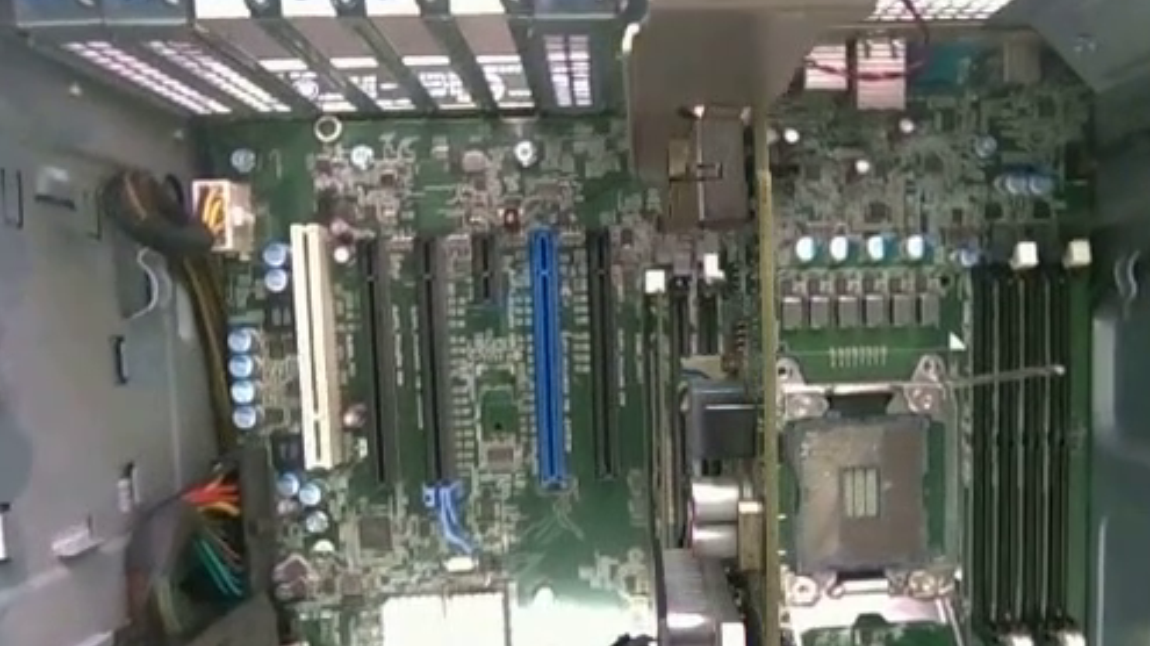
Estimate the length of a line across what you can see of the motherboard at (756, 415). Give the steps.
Real span ≈ 31.3 cm
Opposite edges: (245, 438), (1085, 401)
Span in the image = √((1085 − 245)² + (438 − 401)²) = 841 px
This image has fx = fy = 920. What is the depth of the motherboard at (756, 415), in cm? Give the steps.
Depth = focal length × real span ÷ span in the image = 920 × 31.3 ÷ 841 = 34.2 cm
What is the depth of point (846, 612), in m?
0.34
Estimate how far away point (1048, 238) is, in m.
0.34
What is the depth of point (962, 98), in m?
0.34
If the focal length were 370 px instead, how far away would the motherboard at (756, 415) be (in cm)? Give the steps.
Depth = focal length × real span ÷ span in the image = 370 × 31.3 ÷ 841 = 13.8 cm
